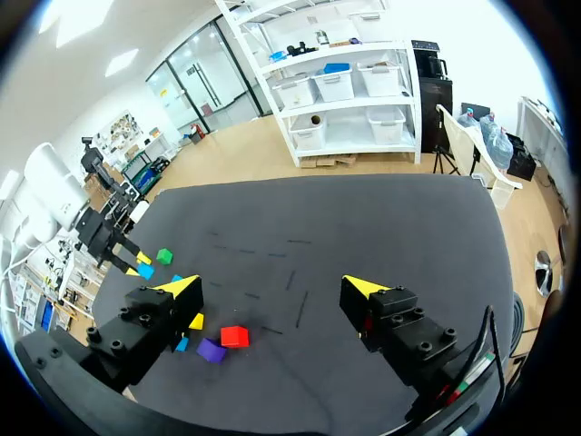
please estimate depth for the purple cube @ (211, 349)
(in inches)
~8.8 inches
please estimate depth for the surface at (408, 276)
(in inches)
~8.7 inches
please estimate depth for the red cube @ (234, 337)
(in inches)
~9.0 inches
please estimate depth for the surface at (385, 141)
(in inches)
~51.4 inches
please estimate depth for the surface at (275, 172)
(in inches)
~76.1 inches
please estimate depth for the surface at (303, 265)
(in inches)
~12.1 inches
